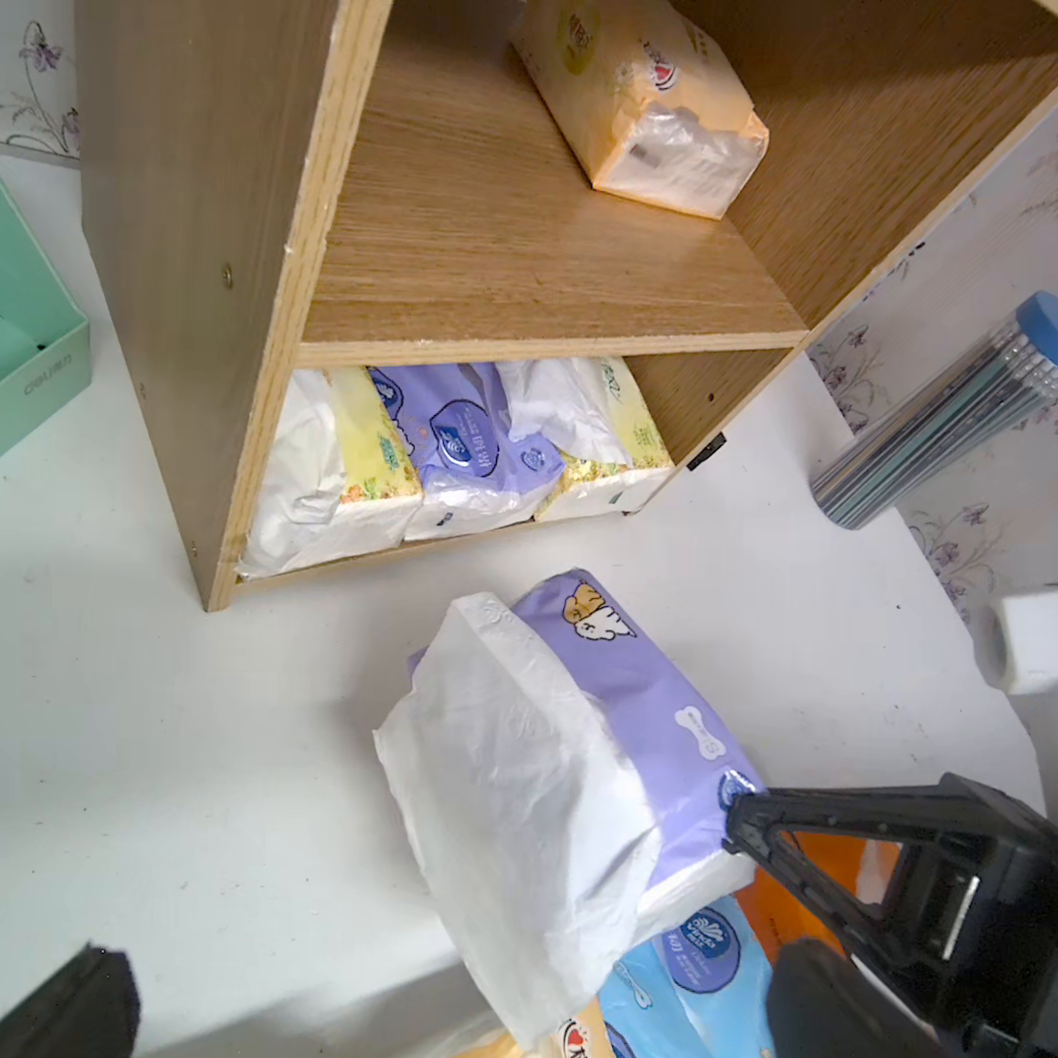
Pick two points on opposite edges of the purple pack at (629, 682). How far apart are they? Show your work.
Actual size ≈ 12.9 cm
Edge pixels: (572, 570), (715, 851)
Size in pixels = √((715 − 572)² + (851 − 570)²) = 315 px
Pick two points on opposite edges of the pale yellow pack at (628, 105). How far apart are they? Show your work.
Actual size ≈ 9.1 cm
Edge pixels: (568, 141), (723, 51)
Size in pixels = √((723 − 568)² + (141 − 51)²) = 179 px
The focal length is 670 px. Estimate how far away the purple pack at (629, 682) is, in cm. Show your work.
Depth = focal length × actual size / size in pixels = 670 × 12.9 / 315 = 27.4 cm
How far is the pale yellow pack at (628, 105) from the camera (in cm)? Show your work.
Depth = focal length × actual size / size in pixels = 670 × 9.1 / 179 = 34.1 cm
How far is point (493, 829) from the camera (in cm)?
24.7
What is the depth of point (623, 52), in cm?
32.0
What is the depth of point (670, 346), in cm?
32.1
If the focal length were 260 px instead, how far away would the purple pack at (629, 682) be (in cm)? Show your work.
Depth = focal length × actual size / size in pixels = 260 × 12.9 / 315 = 10.6 cm
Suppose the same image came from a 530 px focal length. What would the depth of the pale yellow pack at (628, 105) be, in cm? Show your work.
Depth = focal length × actual size / size in pixels = 530 × 9.1 / 179 = 26.9 cm
